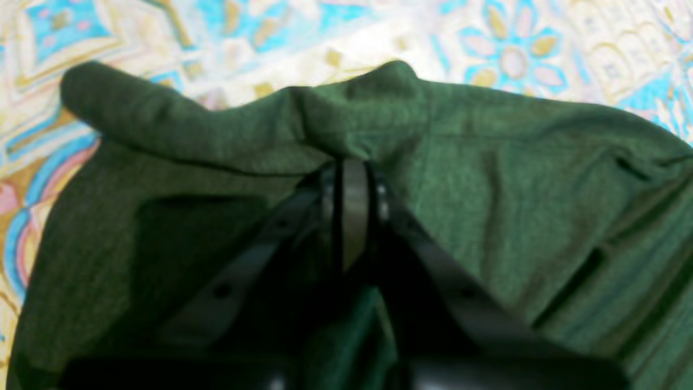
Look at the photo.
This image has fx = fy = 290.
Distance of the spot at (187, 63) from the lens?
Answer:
111mm.
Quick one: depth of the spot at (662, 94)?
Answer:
173mm.
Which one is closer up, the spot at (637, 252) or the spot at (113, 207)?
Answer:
The spot at (113, 207).
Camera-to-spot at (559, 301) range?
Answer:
131mm.
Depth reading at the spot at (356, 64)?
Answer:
127mm.
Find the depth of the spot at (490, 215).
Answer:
126mm.
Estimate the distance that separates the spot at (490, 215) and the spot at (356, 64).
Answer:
87mm.
